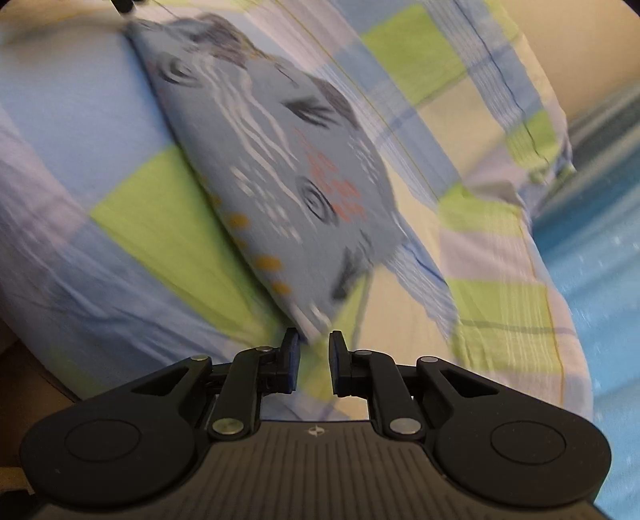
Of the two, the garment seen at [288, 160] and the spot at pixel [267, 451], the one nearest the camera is the spot at pixel [267, 451].
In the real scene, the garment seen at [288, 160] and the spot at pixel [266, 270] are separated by 0.084m, point to point.
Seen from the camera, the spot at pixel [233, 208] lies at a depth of 0.137m.
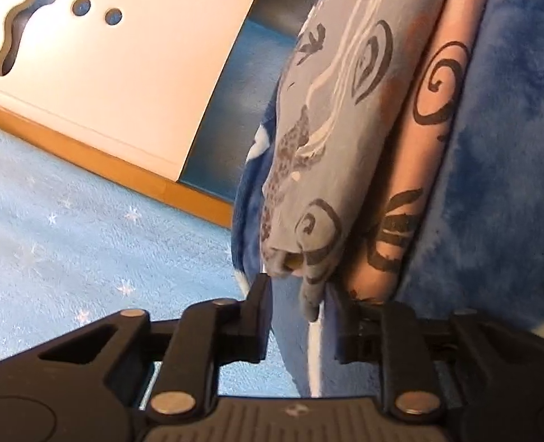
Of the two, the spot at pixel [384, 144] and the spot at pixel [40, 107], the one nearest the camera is the spot at pixel [384, 144].
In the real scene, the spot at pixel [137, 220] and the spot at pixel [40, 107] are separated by 0.214m, point to point.
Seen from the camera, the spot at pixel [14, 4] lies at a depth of 0.457m.
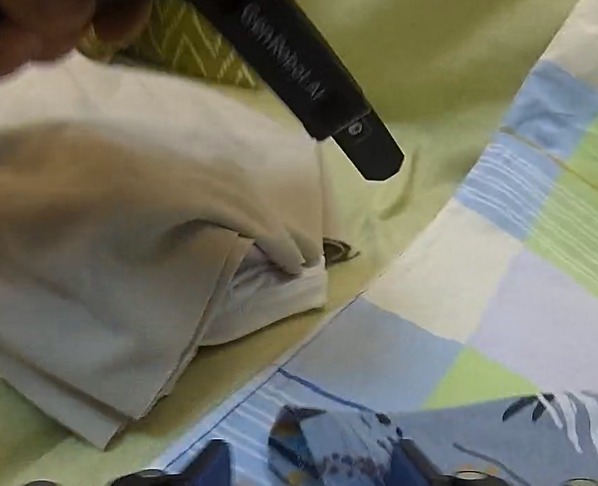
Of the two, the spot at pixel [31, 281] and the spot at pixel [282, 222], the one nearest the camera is the spot at pixel [31, 281].
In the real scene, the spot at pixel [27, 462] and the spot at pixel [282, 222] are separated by 0.171m, point to point.
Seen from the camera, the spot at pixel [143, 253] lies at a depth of 0.187m.
